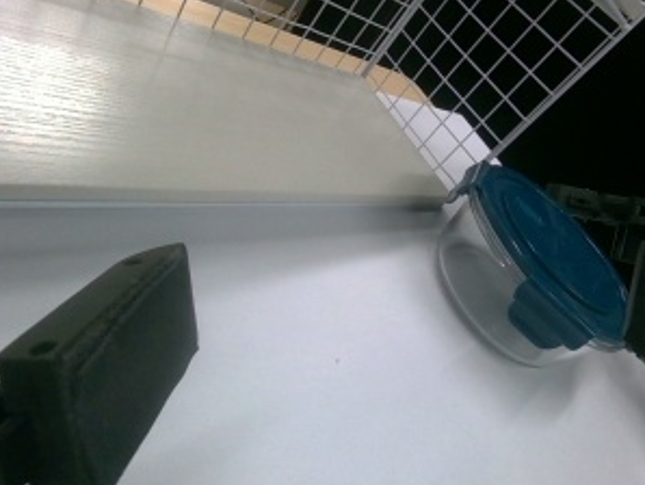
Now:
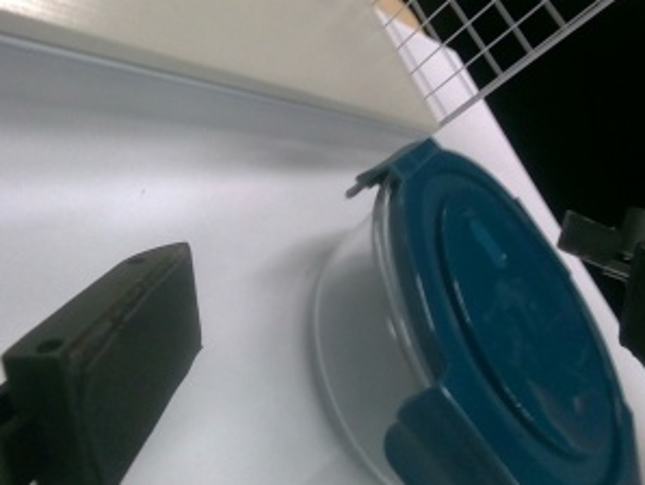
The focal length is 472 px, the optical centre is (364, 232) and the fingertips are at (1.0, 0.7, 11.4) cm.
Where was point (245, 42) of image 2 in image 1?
[263, 160]
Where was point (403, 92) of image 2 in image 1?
[412, 169]
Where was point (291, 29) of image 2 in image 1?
[302, 136]
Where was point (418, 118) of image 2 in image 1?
[429, 191]
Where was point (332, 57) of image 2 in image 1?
[342, 152]
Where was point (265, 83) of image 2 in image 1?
[283, 193]
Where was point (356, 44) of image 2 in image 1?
[361, 134]
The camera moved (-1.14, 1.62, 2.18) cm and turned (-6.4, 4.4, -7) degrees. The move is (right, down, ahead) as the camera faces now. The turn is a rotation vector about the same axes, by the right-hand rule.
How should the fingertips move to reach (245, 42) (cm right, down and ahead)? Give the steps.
Match in image 1: (263, 160)
Lens distortion: small
Without the rotation = (263, 160) rotated by (6.4, -4.4, 7) degrees = (235, 88)
Shift in y = 88 - 42 = 46 px
Pixels from centre = 88 - 232 = -144 px
Depth = (focal length * move down - pixels from centre * move ahead) / shift = (472 * 1.62 - (-144) * 2.18) / 46 = (764.64 - (-313.92)) / 46 = 1078.56 / 46 = 23.4 cm
Right of the camera = (x - centre x) * depth / focal length = (245 - 364) * 23.4 / 472 = -5.9 cm
Down from the camera = (y - centre y) * depth / focal length = (42 - 232) * 23.4 / 472 = -9.4 cm
Offset = (right, down, depth) - fingertips = (-5.9, -9.4, 23.4) - (1.0, 0.7, 11.4) = (-6.9, -10.1, 12.0) cm
Would the fingertips close on that exact spot? no
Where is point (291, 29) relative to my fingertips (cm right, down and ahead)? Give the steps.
Match in image 1: (302, 136)
Lens distortion: small
Without the rotation = (302, 136) rotated by (6.4, -4.4, 7) degrees = (278, 69)
Shift in y = 69 - 29 = 40 px
Pixels from centre = 69 - 232 = -163 px
Depth = (focal length * move down - pixels from centre * move ahead) / shift = (472 * 1.62 - (-163) * 2.18) / 40 = (764.64 - (-355.34)) / 40 = 1119.98 / 40 = 28.0 cm
Right of the camera = (x - centre x) * depth / focal length = (291 - 364) * 28.0 / 472 = -4.3 cm
Down from the camera = (y - centre y) * depth / focal length = (29 - 232) * 28.0 / 472 = -12.0 cm
Offset = (right, down, depth) - fingertips = (-4.3, -12.0, 28.0) - (1.0, 0.7, 11.4) = (-5.3, -12.7, 16.6) cm
Would the fingertips close on that exact spot? no
